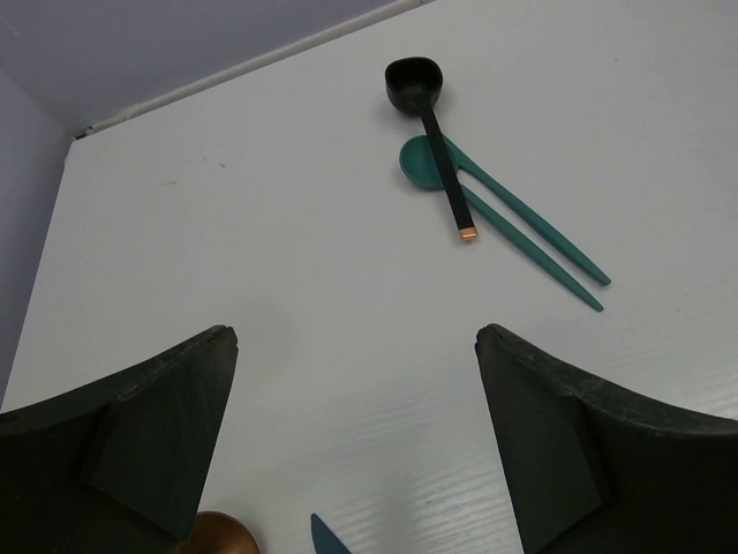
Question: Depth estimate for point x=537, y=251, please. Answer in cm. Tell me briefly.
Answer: The depth at point x=537, y=251 is 27.2cm.

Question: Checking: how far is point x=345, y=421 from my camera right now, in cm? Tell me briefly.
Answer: Point x=345, y=421 has a depth from the camera of 25.0cm.

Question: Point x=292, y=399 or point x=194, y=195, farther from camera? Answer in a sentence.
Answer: Of point x=292, y=399 and point x=194, y=195, the more remote from the camera is point x=194, y=195.

